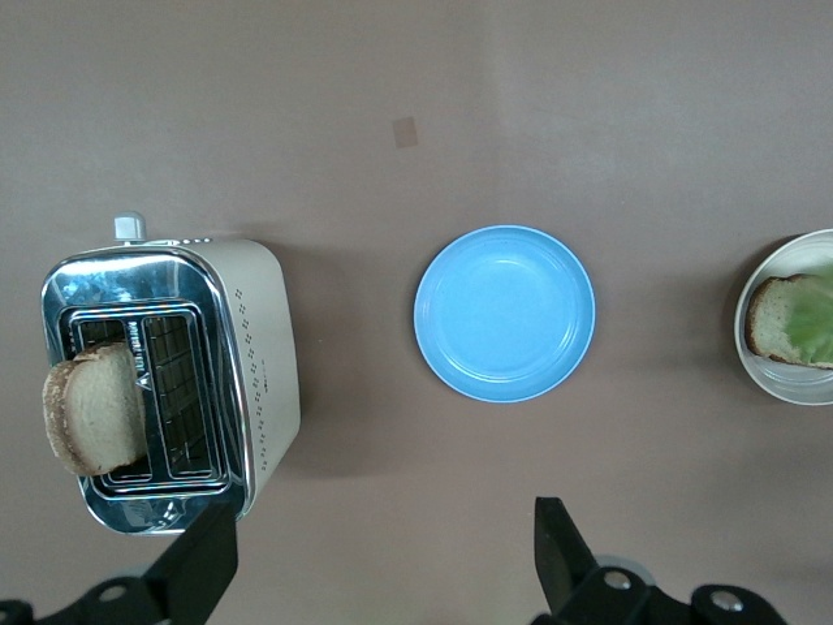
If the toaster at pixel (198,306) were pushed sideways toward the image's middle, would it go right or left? right
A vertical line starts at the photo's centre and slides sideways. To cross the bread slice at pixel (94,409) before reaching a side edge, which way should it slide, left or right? left
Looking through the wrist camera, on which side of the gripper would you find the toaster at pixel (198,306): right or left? left
